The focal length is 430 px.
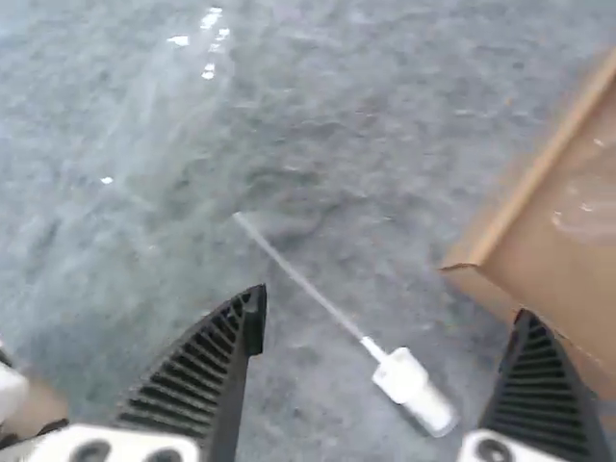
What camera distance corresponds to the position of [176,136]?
26.0cm

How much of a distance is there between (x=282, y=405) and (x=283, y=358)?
0.024m

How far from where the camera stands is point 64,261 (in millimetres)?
247

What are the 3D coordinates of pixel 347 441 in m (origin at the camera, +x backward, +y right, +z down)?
(-0.225, 0.016, 0.108)

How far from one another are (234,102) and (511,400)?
8.88 inches

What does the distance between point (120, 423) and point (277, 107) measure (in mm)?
216

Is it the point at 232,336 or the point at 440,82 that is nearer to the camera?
the point at 232,336

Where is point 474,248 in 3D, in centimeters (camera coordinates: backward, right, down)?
(-19.1, 6.9, 0.7)

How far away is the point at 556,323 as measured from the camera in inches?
9.14

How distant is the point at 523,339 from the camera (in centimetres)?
11.0

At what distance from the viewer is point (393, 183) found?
251 millimetres

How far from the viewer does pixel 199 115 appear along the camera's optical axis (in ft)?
0.861

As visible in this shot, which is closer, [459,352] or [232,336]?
[232,336]

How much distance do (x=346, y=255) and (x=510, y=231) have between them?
0.093 meters

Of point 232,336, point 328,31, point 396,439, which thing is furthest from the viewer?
point 328,31

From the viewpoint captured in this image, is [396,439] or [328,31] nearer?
[396,439]

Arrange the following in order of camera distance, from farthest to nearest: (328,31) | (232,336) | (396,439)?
(328,31), (396,439), (232,336)

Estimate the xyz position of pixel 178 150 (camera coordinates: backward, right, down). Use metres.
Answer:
(-0.258, -0.082, -0.048)

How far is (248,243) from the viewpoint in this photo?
24.6 cm

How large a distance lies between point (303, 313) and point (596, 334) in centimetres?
15.6

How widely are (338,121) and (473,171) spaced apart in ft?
0.275

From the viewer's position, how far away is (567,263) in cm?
23.9

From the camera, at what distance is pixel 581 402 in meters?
0.086
